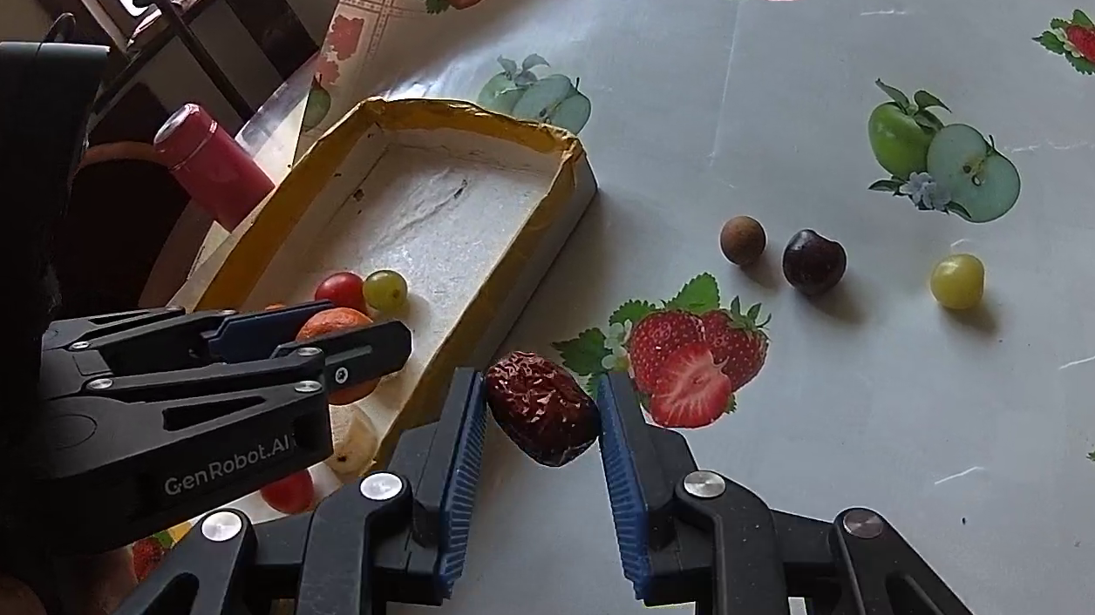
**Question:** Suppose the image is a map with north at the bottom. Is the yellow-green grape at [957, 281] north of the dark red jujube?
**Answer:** No

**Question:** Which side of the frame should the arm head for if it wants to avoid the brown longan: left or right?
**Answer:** Left

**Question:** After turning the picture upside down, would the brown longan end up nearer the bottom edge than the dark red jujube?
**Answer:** Yes

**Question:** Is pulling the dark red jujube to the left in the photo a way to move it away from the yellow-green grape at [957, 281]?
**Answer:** Yes

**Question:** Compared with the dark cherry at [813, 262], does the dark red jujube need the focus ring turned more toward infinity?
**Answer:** No

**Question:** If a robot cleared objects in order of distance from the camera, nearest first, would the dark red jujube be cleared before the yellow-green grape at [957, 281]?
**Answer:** Yes

